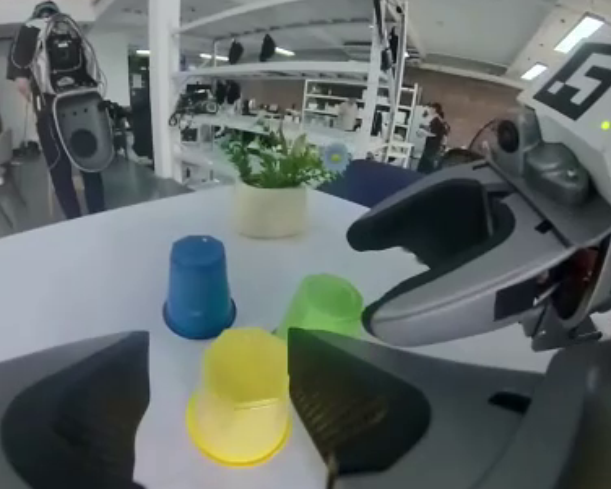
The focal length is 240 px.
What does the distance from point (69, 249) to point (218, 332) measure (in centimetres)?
25.3

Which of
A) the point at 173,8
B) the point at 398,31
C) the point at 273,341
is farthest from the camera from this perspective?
the point at 173,8

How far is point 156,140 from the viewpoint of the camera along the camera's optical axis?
235.4 centimetres

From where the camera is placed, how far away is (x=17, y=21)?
1.114 meters

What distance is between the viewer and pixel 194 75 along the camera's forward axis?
1.830 meters

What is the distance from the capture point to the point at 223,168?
2183 mm

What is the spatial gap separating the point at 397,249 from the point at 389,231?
0.256m

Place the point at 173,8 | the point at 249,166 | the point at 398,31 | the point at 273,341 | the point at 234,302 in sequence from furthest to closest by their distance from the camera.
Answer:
the point at 173,8 → the point at 398,31 → the point at 249,166 → the point at 234,302 → the point at 273,341

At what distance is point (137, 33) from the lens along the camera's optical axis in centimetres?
366.0

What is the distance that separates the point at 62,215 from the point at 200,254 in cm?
230.6

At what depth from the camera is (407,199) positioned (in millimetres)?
176

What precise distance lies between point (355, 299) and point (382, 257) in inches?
9.15

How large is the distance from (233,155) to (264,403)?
1.107 feet

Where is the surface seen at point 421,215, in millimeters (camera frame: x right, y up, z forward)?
(82, 19, 177)

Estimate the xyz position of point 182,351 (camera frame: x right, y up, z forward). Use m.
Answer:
(-0.101, -0.099, 0.193)

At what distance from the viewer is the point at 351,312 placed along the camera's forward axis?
0.172 m

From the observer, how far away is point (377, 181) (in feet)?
2.031

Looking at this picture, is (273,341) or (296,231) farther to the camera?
(296,231)

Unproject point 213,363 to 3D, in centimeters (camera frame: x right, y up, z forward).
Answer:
(-4.4, -6.3, 11.8)

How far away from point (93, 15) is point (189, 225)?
5810 millimetres

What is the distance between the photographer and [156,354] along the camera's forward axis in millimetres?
181

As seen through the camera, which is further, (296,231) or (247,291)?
(296,231)

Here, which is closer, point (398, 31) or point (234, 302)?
point (234, 302)
